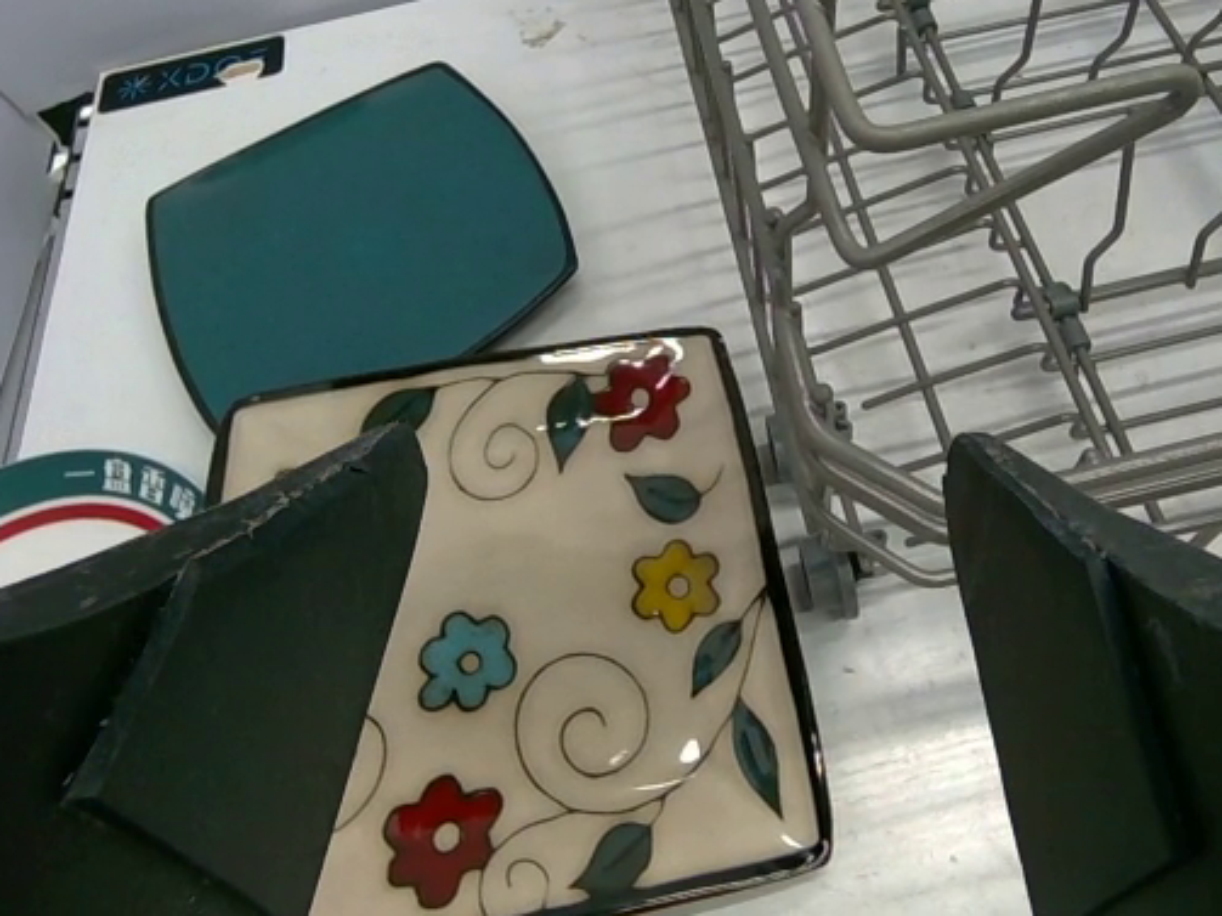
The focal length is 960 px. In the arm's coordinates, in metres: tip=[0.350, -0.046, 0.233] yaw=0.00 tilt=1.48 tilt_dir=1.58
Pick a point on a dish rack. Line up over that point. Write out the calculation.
Dish rack: pixel (1123, 122)
Where the gripper would land: (754, 736)
Error right in the picture ≈ 0.078 m
Error up in the picture ≈ 0.055 m
Picture right, in the arm's axes = (cos(yaw), sin(yaw)) = (cos(0.00), sin(0.00)) = (1.000, 0.000)
Picture up, in the arm's axes = (-sin(yaw), cos(yaw)) = (0.000, 1.000)
Move = error right · picture right + error up · picture up = 0.078 · (1.000, 0.000) + 0.055 · (0.000, 1.000) = (0.078, 0.055) m
New position = tip + move = (0.350, -0.046) + (0.078, 0.055) = (0.428, 0.009) m
Distance to move = √(0.078² + 0.055²) = 0.095 m
Already lined up (within 0.02 m)? 0.095 ≥ 0.02, so no
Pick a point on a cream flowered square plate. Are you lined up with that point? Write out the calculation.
Cream flowered square plate: pixel (589, 742)
Where the gripper would land: (754, 736)
Error right in the picture ≈ -0.056 m
Error up in the picture ≈ -0.001 m
Picture right, in the arm's axes = (cos(yaw), sin(yaw)) = (cos(0.00), sin(0.00)) = (1.000, 0.000)
Picture up, in the arm's axes = (-sin(yaw), cos(yaw)) = (0.000, 1.000)
Move = error right · picture right + error up · picture up = -0.056 · (1.000, 0.000) + (-0.001) · (0.000, 1.000) = (-0.056, -0.001) m
New position = tip + move = (0.350, -0.046) + (-0.056, -0.001) = (0.294, -0.047) m
Distance to move = √((-0.056)² + (-0.001)²) = 0.056 m
Lined up (within 0.02 m)? 0.056 ≥ 0.02, so no
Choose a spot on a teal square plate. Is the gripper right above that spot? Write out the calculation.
Teal square plate: pixel (382, 236)
Where the gripper would land: (754, 736)
Error right in the picture ≈ -0.171 m
Error up in the picture ≈ 0.223 m
Picture right, in the arm's axes = (cos(yaw), sin(yaw)) = (cos(0.00), sin(0.00)) = (1.000, 0.000)
Picture up, in the arm's axes = (-sin(yaw), cos(yaw)) = (0.000, 1.000)
Move = error right · picture right + error up · picture up = -0.171 · (1.000, 0.000) + 0.223 · (0.000, 1.000) = (-0.171, 0.223) m
New position = tip + move = (0.350, -0.046) + (-0.171, 0.223) = (0.179, 0.177) m
Distance to move = √((-0.171)² + 0.223²) = 0.281 m
Lined up (within 0.02 m)? 0.281 ≥ 0.02, so no
